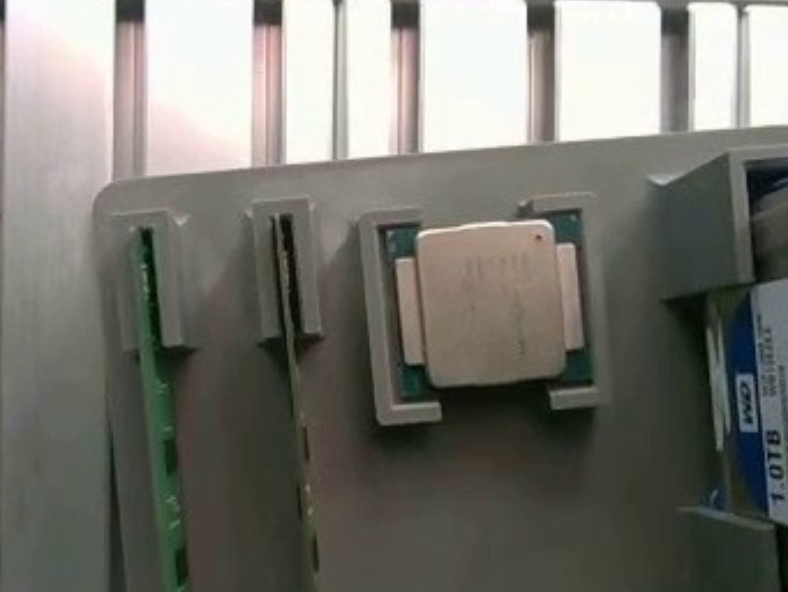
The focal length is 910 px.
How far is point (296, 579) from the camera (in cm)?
25.6
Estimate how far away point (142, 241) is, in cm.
23.2
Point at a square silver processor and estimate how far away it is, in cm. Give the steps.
Location: (493, 274)
Endpoints: (484, 226), (498, 382)
Span in the image = sqrt((498 - 484)**2 + (382 - 226)**2) = 157 px
Real span ~ 4.2 cm
Distance = focal length * real span / span in the image = 910 * 4.2 / 157 = 24.3 cm
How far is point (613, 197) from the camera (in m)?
0.260
